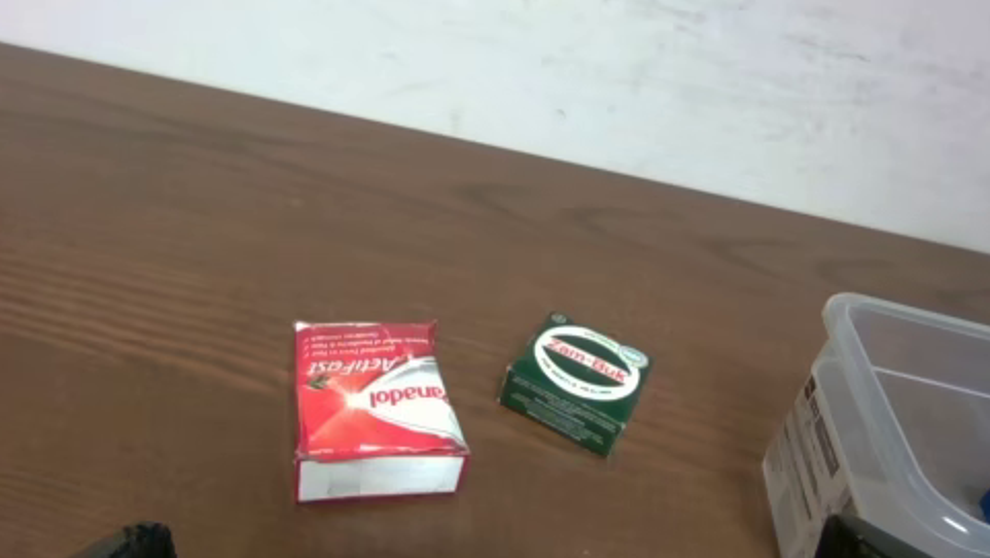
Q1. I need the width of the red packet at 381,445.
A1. about 0.063m

